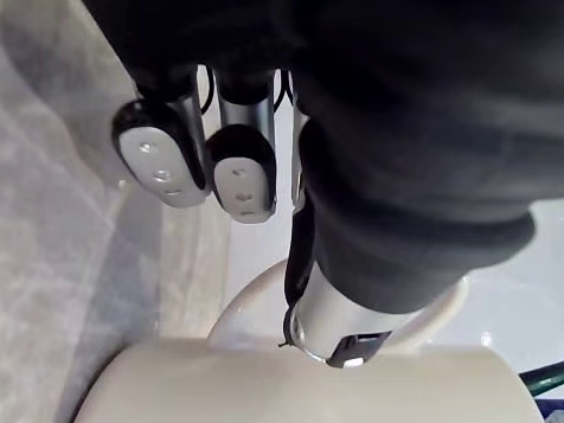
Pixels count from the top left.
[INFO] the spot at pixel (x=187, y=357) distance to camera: 0.119 m
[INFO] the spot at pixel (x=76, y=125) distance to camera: 0.078 m
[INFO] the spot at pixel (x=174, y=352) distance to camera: 0.121 m
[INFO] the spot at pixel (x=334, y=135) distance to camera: 0.060 m
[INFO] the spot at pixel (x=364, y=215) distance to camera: 0.062 m
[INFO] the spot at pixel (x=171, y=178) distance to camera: 0.112 m
